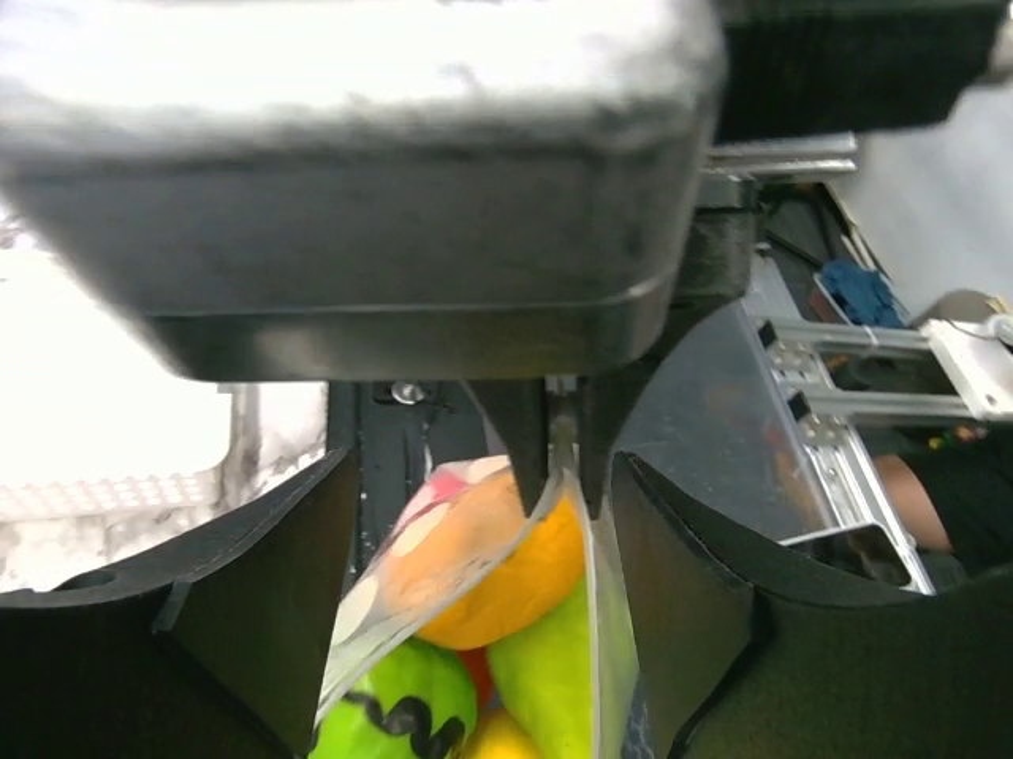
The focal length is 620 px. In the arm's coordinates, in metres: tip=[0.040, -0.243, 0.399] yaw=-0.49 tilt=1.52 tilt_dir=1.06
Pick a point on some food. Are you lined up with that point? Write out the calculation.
Food: pixel (409, 710)
Going straight down, the gripper lands at: (430, 589)
Gap right in the image ≈ 0.000 m
Gap up in the image ≈ -0.033 m
Image right, in the arm's axes = (cos(yaw), sin(yaw)) = (cos(-0.49), sin(-0.49)) = (0.882, -0.471)
Image up, in the arm's axes = (-sin(yaw), cos(yaw)) = (0.471, 0.882)
Move = gap right × image right + gap up × image up = 0.000 × (0.882, -0.471) + (-0.033) × (0.471, 0.882) = (-0.016, -0.029) m
Goal = tip + move = (0.040, -0.243) + (-0.016, -0.029) = (0.024, -0.272) m
Distance to move = √((-0.016)² + (-0.029)²) = 0.033 m
Lined up (within 0.02 m)? 0.033 ≥ 0.02, so no
